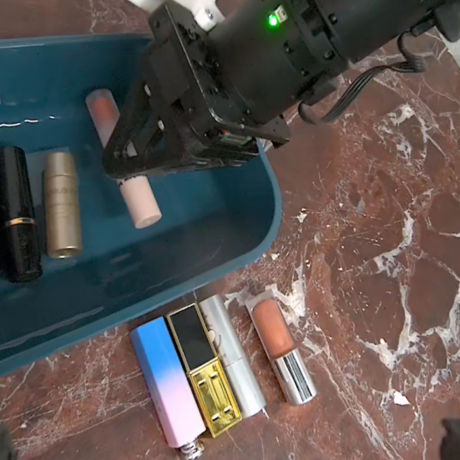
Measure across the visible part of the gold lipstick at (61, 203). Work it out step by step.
Physical size ≈ 6.7 cm
Edge pixels: (59, 150), (65, 257)
Size in pixels = √((65 − 59)² + (257 − 150)²) = 107 px
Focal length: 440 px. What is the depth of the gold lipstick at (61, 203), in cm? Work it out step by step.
Depth = focal length × physical size / size in pixels = 440 × 6.7 / 107 = 27.6 cm
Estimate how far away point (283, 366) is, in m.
0.310
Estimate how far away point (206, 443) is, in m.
0.283
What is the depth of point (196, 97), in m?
0.205
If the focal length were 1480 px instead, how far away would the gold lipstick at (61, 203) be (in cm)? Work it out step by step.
Depth = focal length × physical size / size in pixels = 1480 × 6.7 / 107 = 92.7 cm
